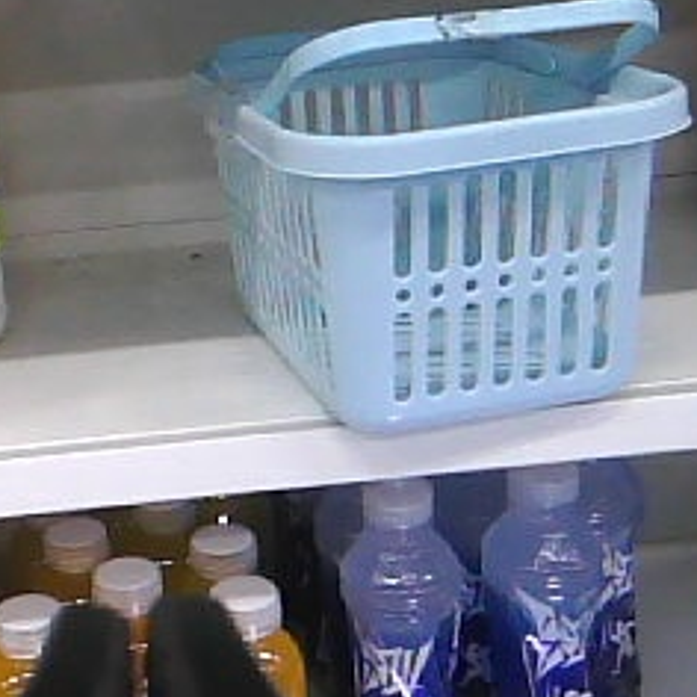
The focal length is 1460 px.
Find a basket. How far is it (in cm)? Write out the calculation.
Location: (438, 178)
Endpoints: (433, 18), (483, 413)
Size in pixels = √((483 - 433)² + (413 - 18)²) = 398 px
True size ≈ 19.2 cm
Depth = focal length · true size / size in pixels = 1460 · 19.2 / 398 = 70.4 cm
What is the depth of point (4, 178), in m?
1.03
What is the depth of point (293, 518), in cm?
100.2
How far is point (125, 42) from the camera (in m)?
1.01
